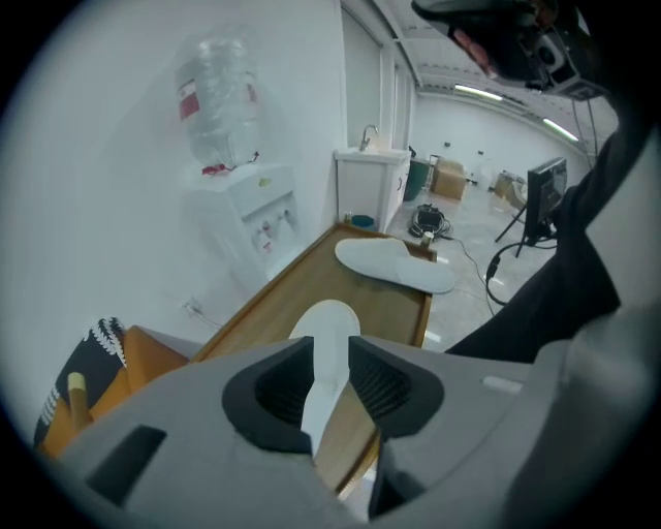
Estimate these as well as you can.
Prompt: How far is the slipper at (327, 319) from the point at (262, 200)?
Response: 41.9 centimeters

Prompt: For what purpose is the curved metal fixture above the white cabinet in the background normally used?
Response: Supplying water at a sink.

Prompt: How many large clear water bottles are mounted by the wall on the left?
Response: There is one large clear water bottle.

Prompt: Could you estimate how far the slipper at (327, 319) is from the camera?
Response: 24.9 centimeters

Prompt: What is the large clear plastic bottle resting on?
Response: The large clear bottle is resting on top of a white water dispenser.

